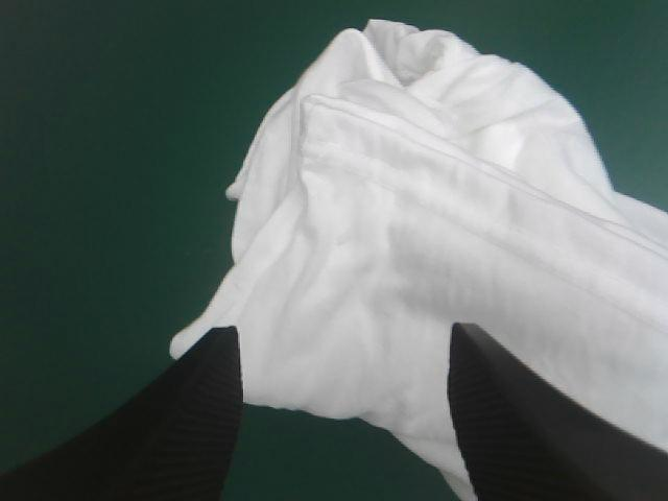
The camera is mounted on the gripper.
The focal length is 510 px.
Operator: the spot at pixel x=50, y=213 or the spot at pixel x=427, y=233 nearer to camera
Format: JSON
Robot: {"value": "spot at pixel x=427, y=233"}
Operator: How far away from the viewer does the spot at pixel x=156, y=123 sit? [inches] Format: JSON
Robot: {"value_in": 13.1}
Operator: need distance the spot at pixel x=156, y=123 to the spot at pixel x=119, y=34
[inches] Format: JSON
Robot: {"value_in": 3.1}
Operator: Would you say the spot at pixel x=267, y=81 lies more than 15 in from where the camera is? Format: JSON
Robot: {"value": false}
Operator: What is the distance between the camera and the spot at pixel x=119, y=34? [inches] Format: JSON
Robot: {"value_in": 14.2}
Operator: The spot at pixel x=124, y=189 — depth? [inches] Format: JSON
Robot: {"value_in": 13.3}
Operator: Find the distance between the spot at pixel x=634, y=92 and the camera. [inches] Format: JSON
Robot: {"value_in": 8.4}
Operator: Find the real distance, not the image one, between the spot at pixel x=427, y=233 and the spot at pixel x=124, y=189. [inches] Format: JSON
Robot: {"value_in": 8.5}
